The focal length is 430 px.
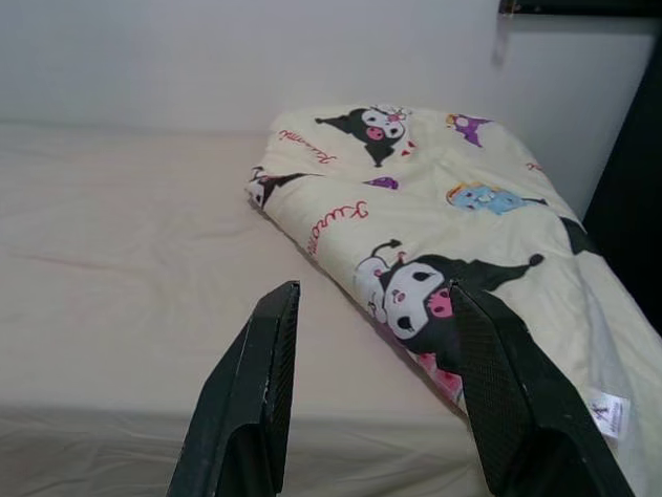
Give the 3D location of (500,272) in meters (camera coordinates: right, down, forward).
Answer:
(0.220, 0.030, 0.544)

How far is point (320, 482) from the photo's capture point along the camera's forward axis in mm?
546

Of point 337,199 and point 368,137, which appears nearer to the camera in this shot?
point 337,199

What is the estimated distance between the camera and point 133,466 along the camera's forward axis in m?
0.559

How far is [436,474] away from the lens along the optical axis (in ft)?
1.722

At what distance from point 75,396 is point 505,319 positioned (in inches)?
23.05

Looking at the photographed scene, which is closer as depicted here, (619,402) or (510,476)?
(510,476)

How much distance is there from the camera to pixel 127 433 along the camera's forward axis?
0.525m

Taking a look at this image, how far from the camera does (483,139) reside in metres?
1.042

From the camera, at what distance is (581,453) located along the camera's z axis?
62mm

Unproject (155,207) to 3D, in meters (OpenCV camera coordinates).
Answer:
(-0.360, -0.086, 0.867)

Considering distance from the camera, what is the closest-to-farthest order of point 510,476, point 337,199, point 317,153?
point 510,476
point 337,199
point 317,153

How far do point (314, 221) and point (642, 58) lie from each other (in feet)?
3.287

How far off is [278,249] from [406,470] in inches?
15.84

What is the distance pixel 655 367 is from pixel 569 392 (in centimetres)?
58.8

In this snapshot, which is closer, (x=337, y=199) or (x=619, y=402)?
(x=619, y=402)

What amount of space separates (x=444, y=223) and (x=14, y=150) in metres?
1.077

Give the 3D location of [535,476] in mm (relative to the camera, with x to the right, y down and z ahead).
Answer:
(34, 38, 71)

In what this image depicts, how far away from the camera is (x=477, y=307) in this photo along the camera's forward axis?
0.093 m

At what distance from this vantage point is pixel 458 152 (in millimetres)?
1000

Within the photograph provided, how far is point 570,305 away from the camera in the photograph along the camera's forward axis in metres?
0.480

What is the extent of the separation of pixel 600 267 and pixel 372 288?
15.24 inches

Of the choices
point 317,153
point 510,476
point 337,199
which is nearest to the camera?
point 510,476
